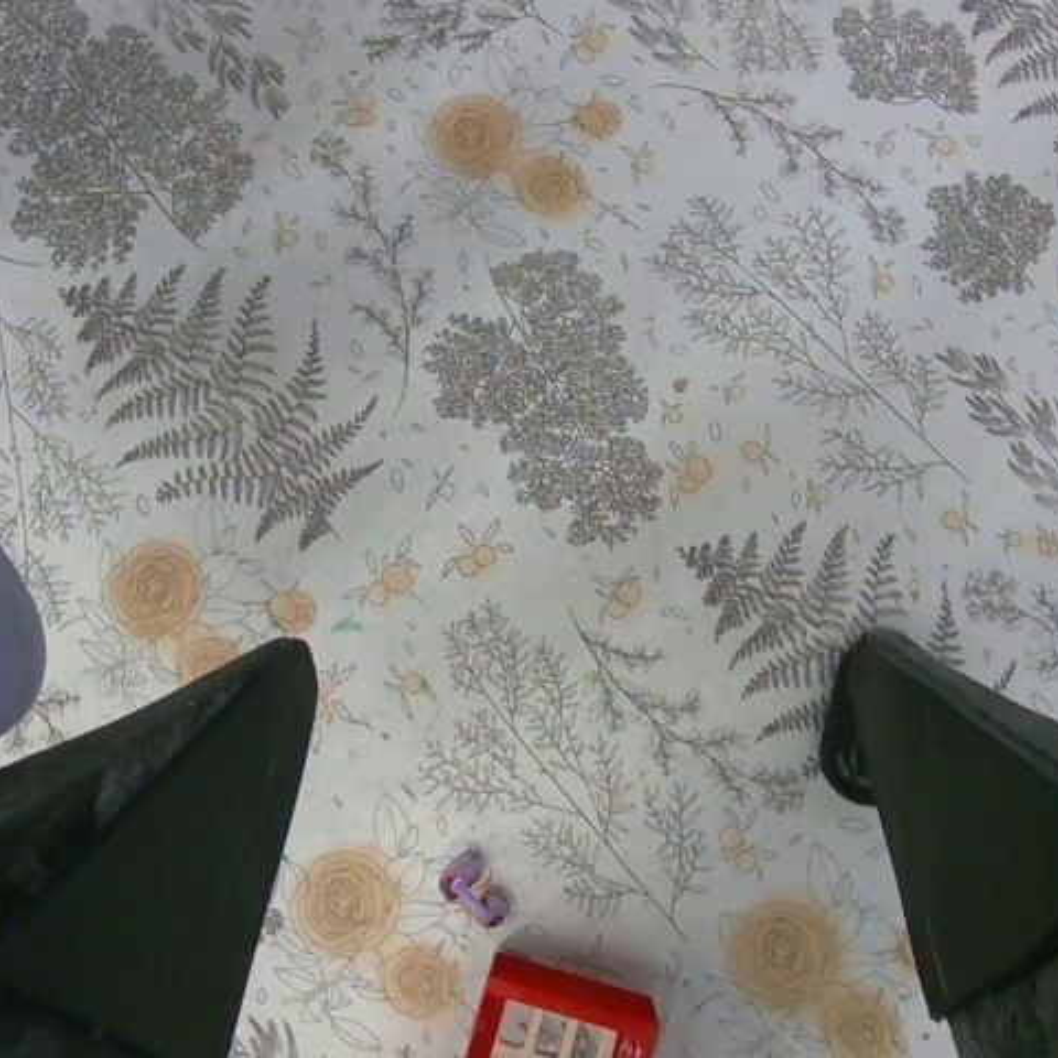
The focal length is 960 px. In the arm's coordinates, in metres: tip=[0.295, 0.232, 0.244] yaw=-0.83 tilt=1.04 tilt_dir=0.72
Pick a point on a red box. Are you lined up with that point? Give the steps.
Red box: at (554, 1015)
Going straight down, the gripper lands at: (571, 685)
Gap right in the image ≈ -0.007 m
Gap up in the image ≈ -0.125 m
Image right, in the arm's axes = (cos(yaw), sin(yaw)) = (cos(-0.83), sin(-0.83)) = (0.675, -0.738)
Image up, in the arm's axes = (-sin(yaw), cos(yaw)) = (0.738, 0.675)
Move = gap right * image right + gap up * image up = -0.007 * (0.675, -0.738) + (-0.125) * (0.738, 0.675) = (-0.097, -0.079) m
New position = tip + move = (0.295, 0.232) + (-0.097, -0.079) = (0.198, 0.153) m
Distance to move = sqrt((-0.097)^2 + (-0.079)^2) = 0.125 m
Lined up (within 0.02 m)? 0.125 >= 0.02, so no
